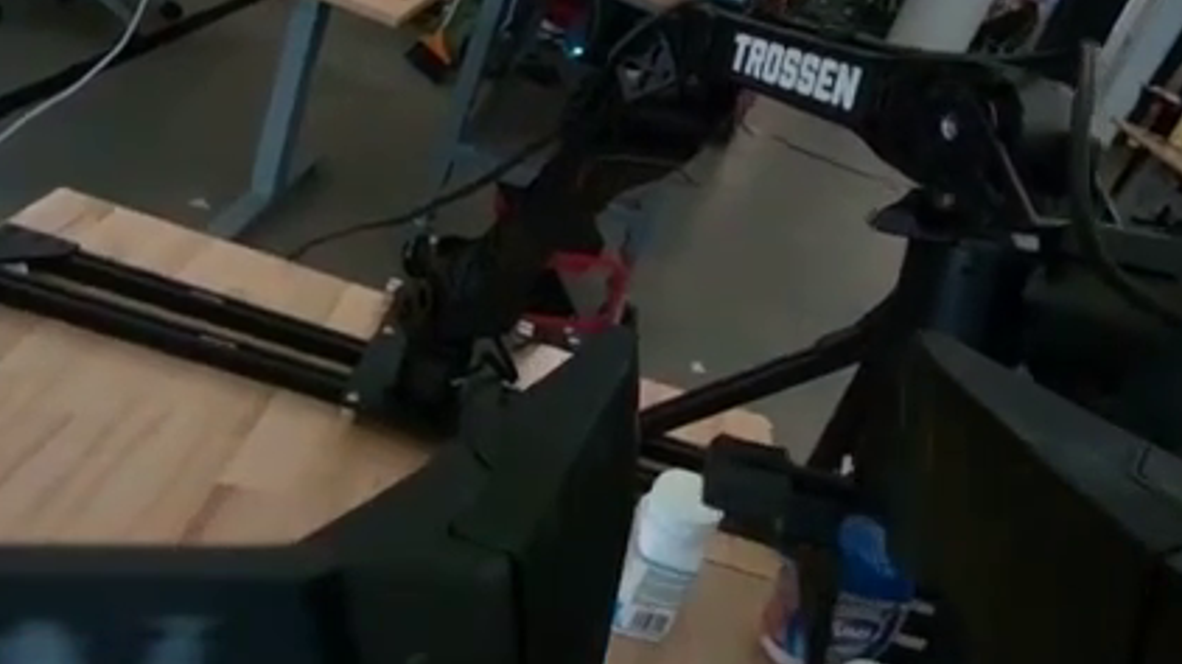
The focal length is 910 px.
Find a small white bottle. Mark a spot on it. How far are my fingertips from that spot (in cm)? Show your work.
Where the fingertips would meet: pixel (787, 382), depth ≈ 11.0 cm
Small white bottle: pixel (676, 522), depth ≈ 48.3 cm
Forward = object depth - fingertip depth = 48.3 - 11.0 = 37.3 cm
Right of the fingertips ≈ -2.5 cm
Down from the fingertips ≈ 14.0 cm
Total distance = √(forward² + right² + down²) = √(37.3² + (-2.5)² + 14.0²) = 39.9 cm
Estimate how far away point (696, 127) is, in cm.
53.8
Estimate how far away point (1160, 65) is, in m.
5.331
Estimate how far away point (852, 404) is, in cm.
79.6
